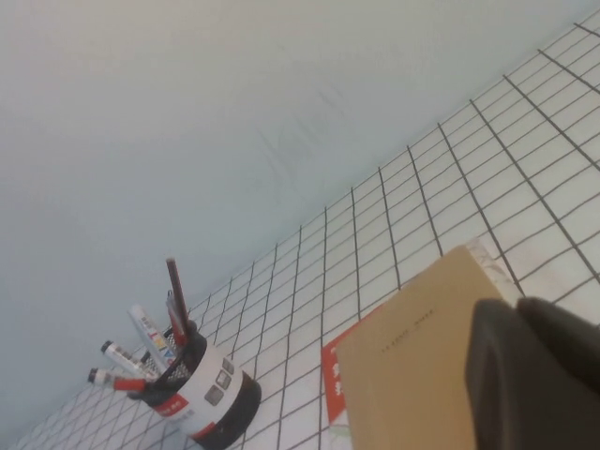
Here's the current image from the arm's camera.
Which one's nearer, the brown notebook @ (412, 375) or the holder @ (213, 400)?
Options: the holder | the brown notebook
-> the brown notebook
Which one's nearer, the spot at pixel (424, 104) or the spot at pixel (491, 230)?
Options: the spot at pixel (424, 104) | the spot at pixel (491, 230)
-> the spot at pixel (491, 230)
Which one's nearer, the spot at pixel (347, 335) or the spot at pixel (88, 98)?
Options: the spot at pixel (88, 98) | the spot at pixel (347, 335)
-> the spot at pixel (347, 335)
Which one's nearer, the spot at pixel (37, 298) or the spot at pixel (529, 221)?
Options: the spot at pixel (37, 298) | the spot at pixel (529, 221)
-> the spot at pixel (529, 221)
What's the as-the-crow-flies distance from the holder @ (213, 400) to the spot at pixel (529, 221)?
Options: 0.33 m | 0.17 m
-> 0.33 m
